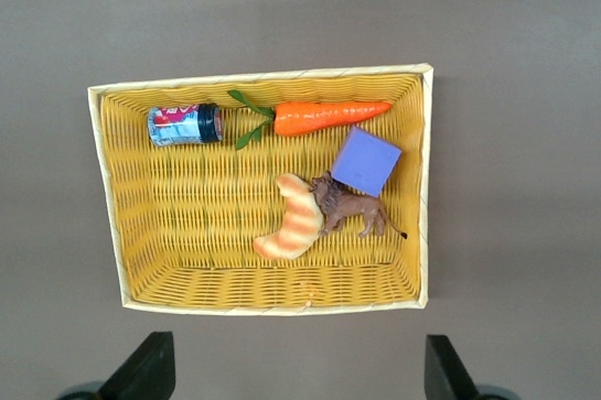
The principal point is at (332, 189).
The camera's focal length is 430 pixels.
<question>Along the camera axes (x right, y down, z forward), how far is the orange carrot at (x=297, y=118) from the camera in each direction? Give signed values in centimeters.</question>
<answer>-4.2, -8.4, 50.6</answer>
